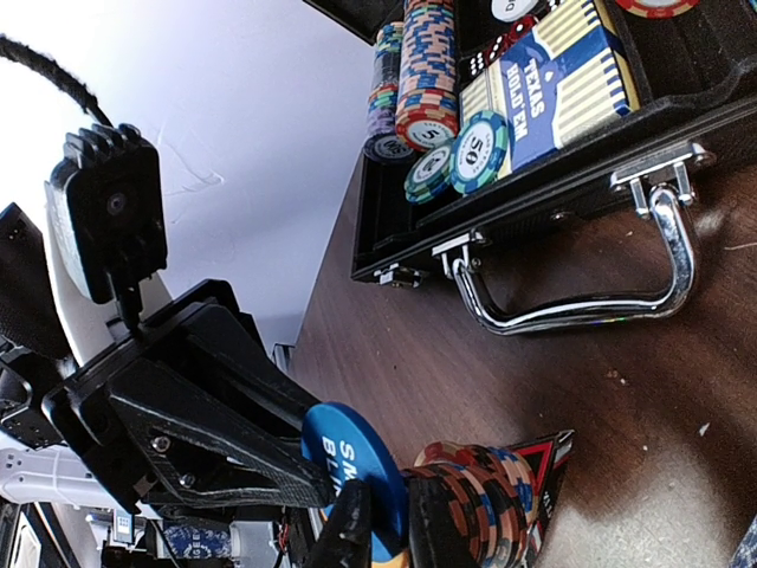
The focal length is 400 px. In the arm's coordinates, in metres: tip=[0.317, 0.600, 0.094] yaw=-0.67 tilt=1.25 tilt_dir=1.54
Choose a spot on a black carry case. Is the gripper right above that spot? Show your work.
Black carry case: at (692, 59)
Spot straight below the gripper: (484, 487)
Gap right in the picture ≈ 0.099 m
Gap up in the picture ≈ 0.118 m
Picture right, in the arm's axes = (cos(yaw), sin(yaw)) = (cos(-0.67), sin(-0.67)) = (0.784, -0.621)
Picture up, in the arm's axes = (-sin(yaw), cos(yaw)) = (0.621, 0.784)
Move = gap right * picture right + gap up * picture up = 0.099 * (0.784, -0.621) + 0.118 * (0.621, 0.784) = (0.151, 0.031) m
Target = tip + move = (0.317, 0.600) + (0.151, 0.031) = (0.468, 0.631) m
Distance to move = sqrt(0.151^2 + 0.031^2) = 0.154 m
Lined up (within 0.02 m)? 0.154 >= 0.02, so no
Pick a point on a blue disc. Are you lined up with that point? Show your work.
Blue disc: at (340, 443)
Spot straight below the gripper: (484, 487)
Gap right in the picture ≈ -0.005 m
Gap up in the picture ≈ 0.015 m
Picture right, in the arm's axes = (cos(yaw), sin(yaw)) = (cos(-0.67), sin(-0.67)) = (0.784, -0.621)
Picture up, in the arm's axes = (-sin(yaw), cos(yaw)) = (0.621, 0.784)
Move = gap right * picture right + gap up * picture up = -0.005 * (0.784, -0.621) + 0.015 * (0.621, 0.784) = (0.005, 0.015) m
Target = tip + move = (0.317, 0.600) + (0.005, 0.015) = (0.322, 0.615) m
Distance to move = sqrt(0.005^2 + 0.015^2) = 0.016 m
Lined up (within 0.02 m)? 0.016 < 0.02, so yes
